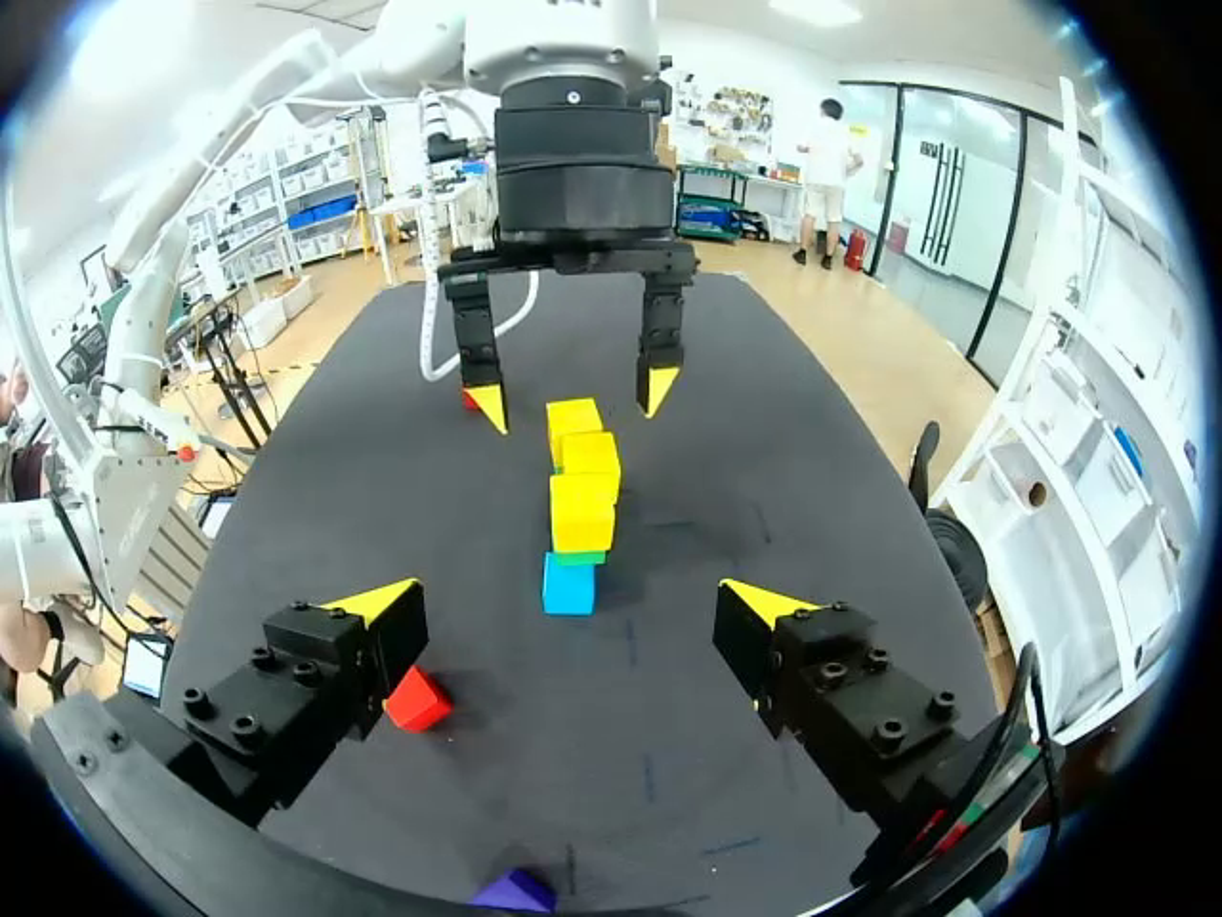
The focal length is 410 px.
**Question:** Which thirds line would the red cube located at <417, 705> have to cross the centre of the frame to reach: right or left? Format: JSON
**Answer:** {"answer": "right"}

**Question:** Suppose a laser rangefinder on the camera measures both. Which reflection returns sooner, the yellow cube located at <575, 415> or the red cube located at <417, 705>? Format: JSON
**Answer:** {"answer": "the red cube"}

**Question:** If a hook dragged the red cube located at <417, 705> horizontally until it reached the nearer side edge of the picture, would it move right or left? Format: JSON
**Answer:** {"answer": "left"}

